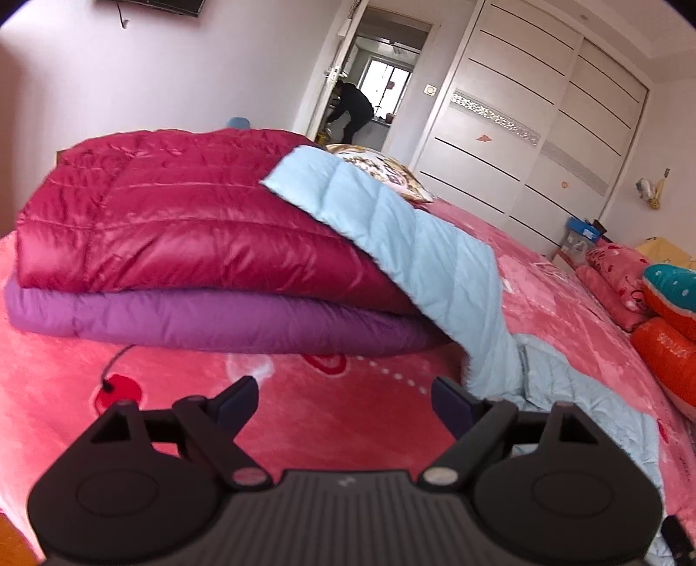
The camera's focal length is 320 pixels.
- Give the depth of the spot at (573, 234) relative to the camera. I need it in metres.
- About 1.95 metres
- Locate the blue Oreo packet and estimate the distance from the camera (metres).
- Not found
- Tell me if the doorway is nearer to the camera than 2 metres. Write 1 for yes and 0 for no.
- 0
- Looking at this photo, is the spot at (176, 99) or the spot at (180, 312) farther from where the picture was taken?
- The spot at (176, 99)
